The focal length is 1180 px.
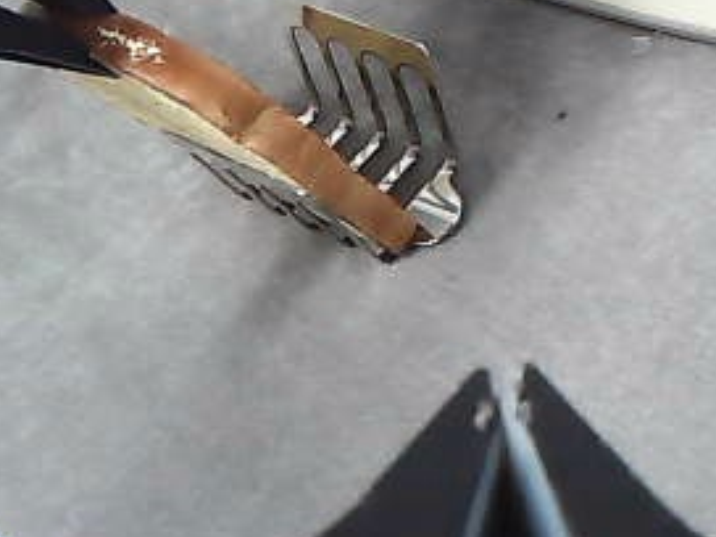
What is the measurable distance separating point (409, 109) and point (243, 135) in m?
0.120

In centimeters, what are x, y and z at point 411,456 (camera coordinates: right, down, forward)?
(0.5, 1.7, 10.7)

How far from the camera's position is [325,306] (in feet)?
1.532

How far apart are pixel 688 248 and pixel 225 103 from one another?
17.5cm

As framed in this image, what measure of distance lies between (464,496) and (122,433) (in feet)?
1.268

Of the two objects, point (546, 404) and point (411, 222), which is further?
point (411, 222)

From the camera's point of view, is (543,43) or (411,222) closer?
(411,222)

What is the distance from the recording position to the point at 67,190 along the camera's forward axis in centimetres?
54.6

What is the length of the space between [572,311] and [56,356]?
0.211 m

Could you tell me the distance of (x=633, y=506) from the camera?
3.80 inches

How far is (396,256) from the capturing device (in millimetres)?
466

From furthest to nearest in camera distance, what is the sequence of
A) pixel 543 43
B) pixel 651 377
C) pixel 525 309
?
pixel 543 43 → pixel 525 309 → pixel 651 377

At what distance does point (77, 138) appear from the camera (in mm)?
561

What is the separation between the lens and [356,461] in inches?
16.89

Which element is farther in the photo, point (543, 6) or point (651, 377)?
point (543, 6)

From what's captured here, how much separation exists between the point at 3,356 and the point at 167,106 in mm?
177

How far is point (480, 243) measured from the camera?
45.6cm

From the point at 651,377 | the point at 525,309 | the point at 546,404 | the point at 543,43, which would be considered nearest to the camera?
the point at 546,404

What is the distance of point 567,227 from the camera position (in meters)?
0.446

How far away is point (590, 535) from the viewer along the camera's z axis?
91 millimetres

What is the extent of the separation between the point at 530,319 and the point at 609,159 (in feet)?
0.244

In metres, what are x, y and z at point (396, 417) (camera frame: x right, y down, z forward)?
(0.014, 0.053, 0.432)

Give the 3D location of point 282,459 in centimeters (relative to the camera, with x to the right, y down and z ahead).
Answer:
(-2.6, 6.8, 44.0)
